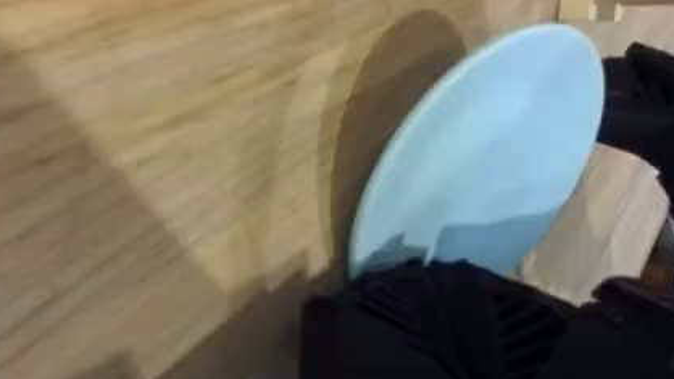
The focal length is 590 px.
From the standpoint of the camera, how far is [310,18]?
0.504ft

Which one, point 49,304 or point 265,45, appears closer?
point 49,304

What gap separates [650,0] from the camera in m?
0.315

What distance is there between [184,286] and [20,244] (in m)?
0.041

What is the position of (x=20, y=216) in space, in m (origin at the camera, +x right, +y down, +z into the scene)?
(-0.054, 0.005, 0.096)

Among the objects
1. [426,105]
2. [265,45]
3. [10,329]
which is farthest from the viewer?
[426,105]

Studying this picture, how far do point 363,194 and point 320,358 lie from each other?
6.1 cm

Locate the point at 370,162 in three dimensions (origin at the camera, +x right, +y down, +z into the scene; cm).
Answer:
(1.0, -0.8, 17.9)

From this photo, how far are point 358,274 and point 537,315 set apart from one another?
53 mm

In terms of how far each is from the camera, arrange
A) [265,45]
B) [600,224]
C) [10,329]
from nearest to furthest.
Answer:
[10,329] < [265,45] < [600,224]

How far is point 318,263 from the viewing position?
16.8cm

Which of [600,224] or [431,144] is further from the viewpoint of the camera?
[600,224]

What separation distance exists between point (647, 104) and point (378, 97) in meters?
0.135

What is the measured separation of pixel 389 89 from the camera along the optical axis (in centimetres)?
19.4

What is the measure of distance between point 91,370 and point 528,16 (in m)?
0.253

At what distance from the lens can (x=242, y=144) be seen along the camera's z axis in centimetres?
13.9

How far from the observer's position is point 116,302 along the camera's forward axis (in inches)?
4.52

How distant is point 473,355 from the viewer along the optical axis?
15.4 centimetres

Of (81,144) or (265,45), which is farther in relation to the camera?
(265,45)

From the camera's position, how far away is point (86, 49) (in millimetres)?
102

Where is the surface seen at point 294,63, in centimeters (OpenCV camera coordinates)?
(-1.1, -3.2, 15.1)

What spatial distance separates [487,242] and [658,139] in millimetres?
109

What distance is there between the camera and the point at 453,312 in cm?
16.9
